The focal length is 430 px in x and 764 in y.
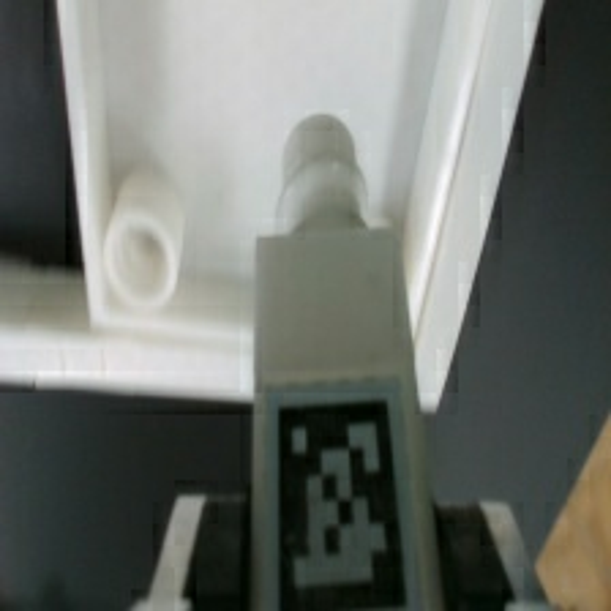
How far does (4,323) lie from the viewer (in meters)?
0.216

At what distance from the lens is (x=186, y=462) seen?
0.286 m

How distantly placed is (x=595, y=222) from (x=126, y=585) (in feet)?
1.127

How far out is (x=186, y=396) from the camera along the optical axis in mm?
266

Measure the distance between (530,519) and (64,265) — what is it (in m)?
0.337

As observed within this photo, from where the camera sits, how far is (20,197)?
214 millimetres

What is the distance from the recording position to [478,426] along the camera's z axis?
0.972ft

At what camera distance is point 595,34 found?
21.0cm

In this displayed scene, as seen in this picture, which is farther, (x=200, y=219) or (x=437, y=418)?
(x=437, y=418)

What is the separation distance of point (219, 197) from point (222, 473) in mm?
119

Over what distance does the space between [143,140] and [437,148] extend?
0.141 metres

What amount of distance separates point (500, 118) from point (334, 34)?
7.7cm

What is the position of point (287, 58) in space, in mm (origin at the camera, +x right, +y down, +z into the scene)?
(-10, -64, 202)

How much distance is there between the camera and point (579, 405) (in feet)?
0.971

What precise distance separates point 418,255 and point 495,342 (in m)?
0.088

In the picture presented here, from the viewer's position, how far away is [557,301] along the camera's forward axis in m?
0.264

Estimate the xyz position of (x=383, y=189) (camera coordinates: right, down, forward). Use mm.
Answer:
(39, -33, 229)

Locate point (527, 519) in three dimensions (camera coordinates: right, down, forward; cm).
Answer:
(16.9, 9.6, 33.6)

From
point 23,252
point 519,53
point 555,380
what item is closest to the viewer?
point 519,53

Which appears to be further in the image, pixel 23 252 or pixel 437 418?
pixel 437 418

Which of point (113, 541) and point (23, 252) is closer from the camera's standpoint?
point (23, 252)

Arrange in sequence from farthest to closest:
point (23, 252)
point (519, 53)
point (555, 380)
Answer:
1. point (555, 380)
2. point (23, 252)
3. point (519, 53)

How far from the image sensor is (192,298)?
0.239 metres
